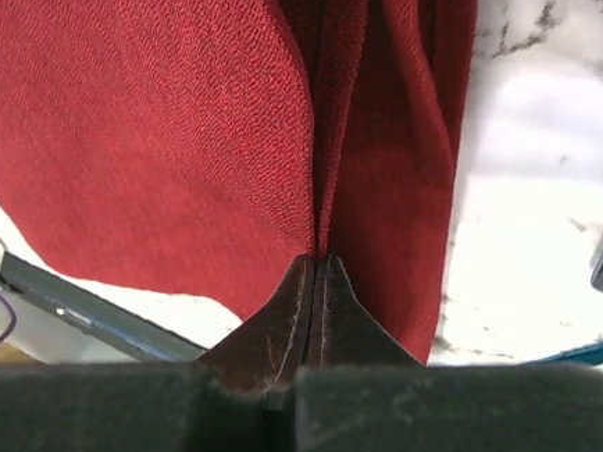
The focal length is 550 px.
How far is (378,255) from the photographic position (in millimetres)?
177

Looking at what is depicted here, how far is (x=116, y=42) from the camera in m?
0.17

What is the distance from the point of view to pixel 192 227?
233 millimetres

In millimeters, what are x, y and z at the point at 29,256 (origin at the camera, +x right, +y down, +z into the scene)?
(-238, 26, 497)

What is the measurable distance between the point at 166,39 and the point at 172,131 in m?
0.04

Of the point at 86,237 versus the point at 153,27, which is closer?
the point at 153,27

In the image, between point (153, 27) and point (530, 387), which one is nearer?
point (530, 387)

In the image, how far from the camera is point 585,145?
12.3 centimetres

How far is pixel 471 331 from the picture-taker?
0.21 metres

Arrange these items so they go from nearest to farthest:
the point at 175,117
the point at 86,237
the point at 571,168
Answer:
the point at 571,168
the point at 175,117
the point at 86,237

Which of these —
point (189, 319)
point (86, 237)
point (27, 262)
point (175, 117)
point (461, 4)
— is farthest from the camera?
point (27, 262)

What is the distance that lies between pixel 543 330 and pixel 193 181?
136mm

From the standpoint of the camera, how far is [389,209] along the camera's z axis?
16.3 cm

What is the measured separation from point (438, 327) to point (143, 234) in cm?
14.1

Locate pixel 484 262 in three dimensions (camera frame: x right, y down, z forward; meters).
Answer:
(0.060, 0.012, 0.176)

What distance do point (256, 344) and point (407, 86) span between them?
0.230 ft

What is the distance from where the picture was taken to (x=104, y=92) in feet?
0.64

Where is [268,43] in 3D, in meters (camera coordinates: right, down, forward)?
(-0.008, -0.044, 0.132)

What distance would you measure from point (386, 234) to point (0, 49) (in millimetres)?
163

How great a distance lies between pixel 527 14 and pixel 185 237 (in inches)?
6.86

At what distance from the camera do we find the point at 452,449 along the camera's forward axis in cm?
3.1

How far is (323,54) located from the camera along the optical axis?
127 millimetres
